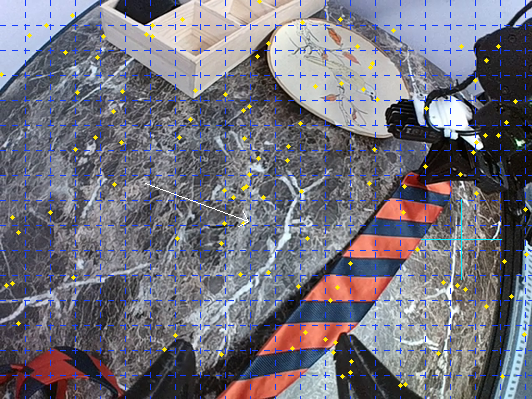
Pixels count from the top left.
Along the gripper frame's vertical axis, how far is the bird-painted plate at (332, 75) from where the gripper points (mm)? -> You need 98mm up.
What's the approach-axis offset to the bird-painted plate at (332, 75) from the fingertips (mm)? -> Around 298mm to go.
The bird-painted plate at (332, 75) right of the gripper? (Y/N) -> Y.
